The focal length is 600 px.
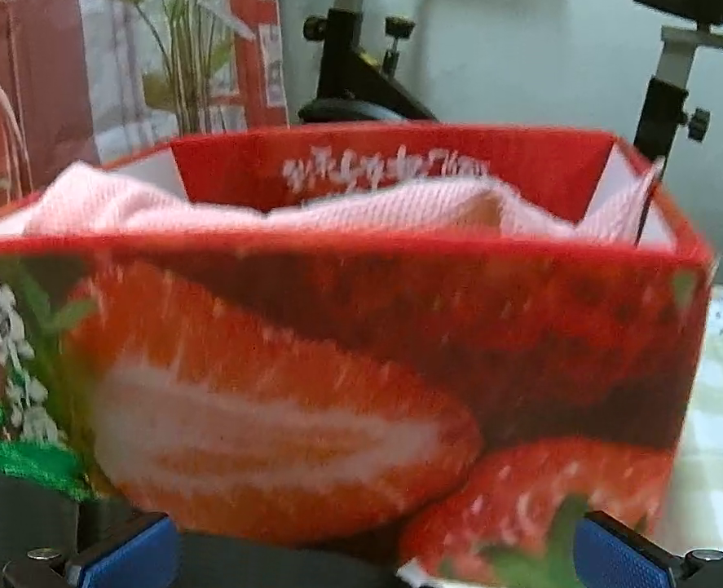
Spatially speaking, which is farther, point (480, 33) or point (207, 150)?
point (480, 33)

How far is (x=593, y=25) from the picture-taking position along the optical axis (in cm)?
109.2

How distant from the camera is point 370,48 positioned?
3.624 feet

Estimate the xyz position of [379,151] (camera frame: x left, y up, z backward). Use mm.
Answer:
(-11, 91, -380)

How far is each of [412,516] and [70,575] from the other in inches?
5.27

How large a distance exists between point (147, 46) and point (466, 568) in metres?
0.833

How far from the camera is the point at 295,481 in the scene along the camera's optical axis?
0.201 m

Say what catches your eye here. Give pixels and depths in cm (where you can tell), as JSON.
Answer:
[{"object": "box", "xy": [325, 388], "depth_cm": 18.2}, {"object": "cloth", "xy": [341, 210]}, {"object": "exercise bike", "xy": [342, 47], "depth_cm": 108.9}]

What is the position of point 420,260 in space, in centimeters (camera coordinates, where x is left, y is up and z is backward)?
(-1.5, 0.9, -15.6)

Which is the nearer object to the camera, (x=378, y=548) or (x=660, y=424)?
(x=660, y=424)

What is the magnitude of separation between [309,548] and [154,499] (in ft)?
0.227

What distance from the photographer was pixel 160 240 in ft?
0.587

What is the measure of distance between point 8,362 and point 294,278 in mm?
146

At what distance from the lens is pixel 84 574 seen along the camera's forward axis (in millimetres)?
80

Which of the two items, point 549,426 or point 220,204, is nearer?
point 549,426

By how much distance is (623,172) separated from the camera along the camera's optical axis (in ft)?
0.932

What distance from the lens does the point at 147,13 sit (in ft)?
2.565

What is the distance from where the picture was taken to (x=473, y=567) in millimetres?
195
